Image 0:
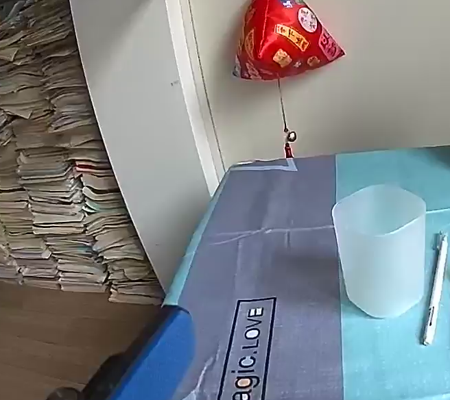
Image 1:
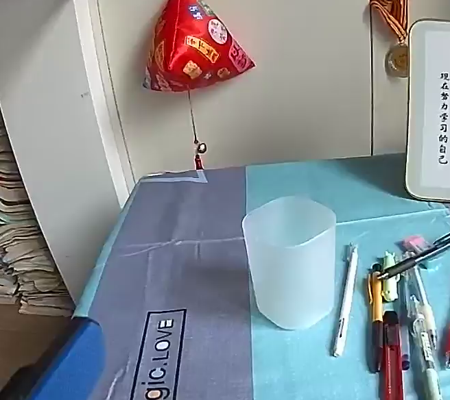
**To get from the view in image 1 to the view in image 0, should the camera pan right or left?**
left

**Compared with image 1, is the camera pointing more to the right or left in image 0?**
left

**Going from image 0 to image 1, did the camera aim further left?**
no

